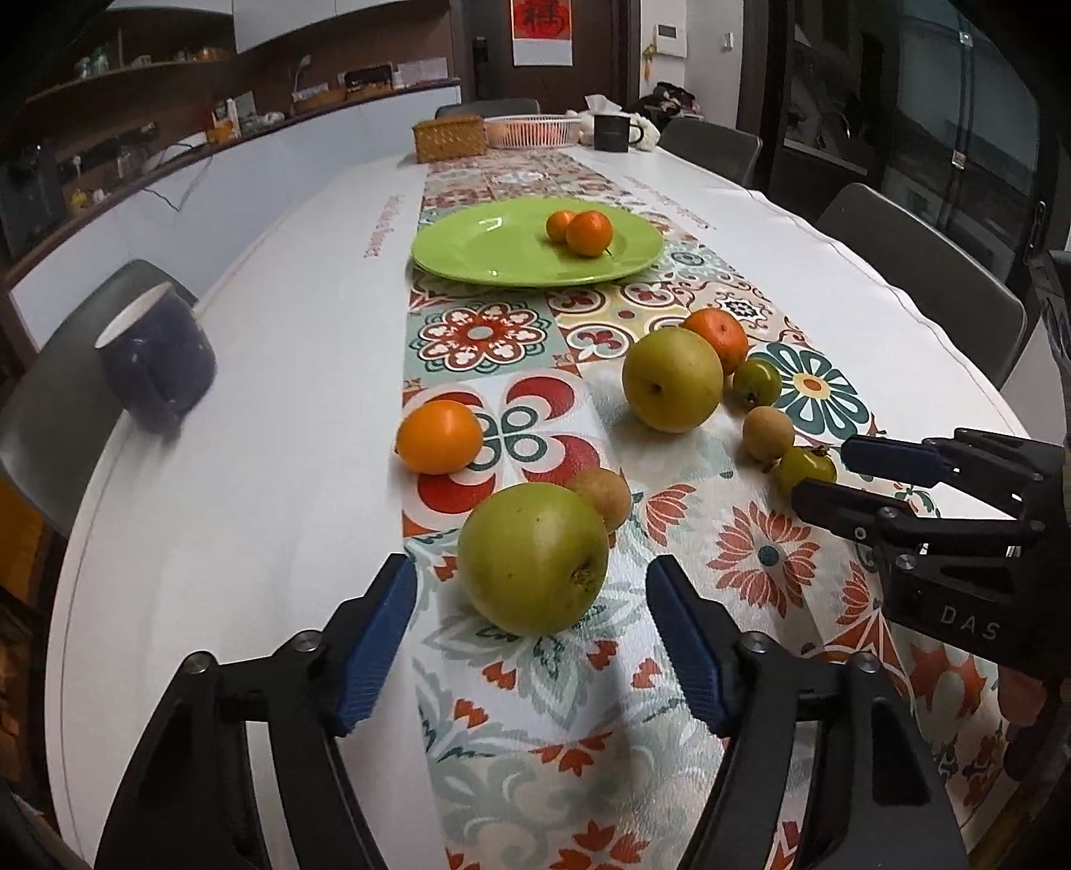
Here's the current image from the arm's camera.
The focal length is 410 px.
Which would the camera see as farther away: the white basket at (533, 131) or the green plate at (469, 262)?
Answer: the white basket
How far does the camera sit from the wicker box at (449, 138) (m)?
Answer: 0.692 meters
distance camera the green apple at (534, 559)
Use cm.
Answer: 11.1 centimeters
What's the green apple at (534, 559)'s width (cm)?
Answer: 4.7 centimeters
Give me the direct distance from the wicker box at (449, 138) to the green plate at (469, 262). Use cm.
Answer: 66.4 centimeters
